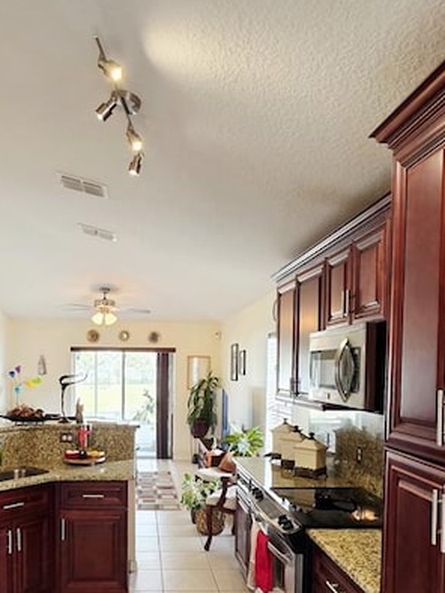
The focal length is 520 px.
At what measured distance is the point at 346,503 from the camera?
112 inches

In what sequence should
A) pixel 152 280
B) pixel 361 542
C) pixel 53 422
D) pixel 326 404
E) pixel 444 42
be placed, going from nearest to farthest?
pixel 444 42 < pixel 361 542 < pixel 326 404 < pixel 53 422 < pixel 152 280

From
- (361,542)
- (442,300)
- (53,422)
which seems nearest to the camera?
(442,300)

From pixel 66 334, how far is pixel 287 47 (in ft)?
24.4

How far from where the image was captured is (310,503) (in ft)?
9.10

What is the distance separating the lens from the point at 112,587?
338 cm

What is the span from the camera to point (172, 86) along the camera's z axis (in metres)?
2.28

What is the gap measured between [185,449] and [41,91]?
7402 millimetres

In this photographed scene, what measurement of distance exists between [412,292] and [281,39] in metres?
0.92

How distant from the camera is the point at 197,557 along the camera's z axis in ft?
14.4

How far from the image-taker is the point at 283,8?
1749 millimetres

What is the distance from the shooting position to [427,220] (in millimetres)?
1654

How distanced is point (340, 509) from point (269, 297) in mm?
3509

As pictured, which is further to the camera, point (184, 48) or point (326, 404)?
point (326, 404)

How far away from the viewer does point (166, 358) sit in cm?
907

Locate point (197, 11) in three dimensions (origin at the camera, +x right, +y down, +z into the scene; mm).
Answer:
(-97, -855, 1803)

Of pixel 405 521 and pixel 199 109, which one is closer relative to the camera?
pixel 405 521

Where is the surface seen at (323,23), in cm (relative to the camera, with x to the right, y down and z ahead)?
(29, -79, 180)

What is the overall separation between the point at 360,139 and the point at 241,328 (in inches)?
204

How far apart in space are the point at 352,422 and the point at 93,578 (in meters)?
2.11

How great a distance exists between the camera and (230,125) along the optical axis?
254 centimetres

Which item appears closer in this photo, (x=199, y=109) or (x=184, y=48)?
(x=184, y=48)

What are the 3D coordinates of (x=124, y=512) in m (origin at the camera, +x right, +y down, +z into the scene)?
(-0.70, 1.55, 3.45)
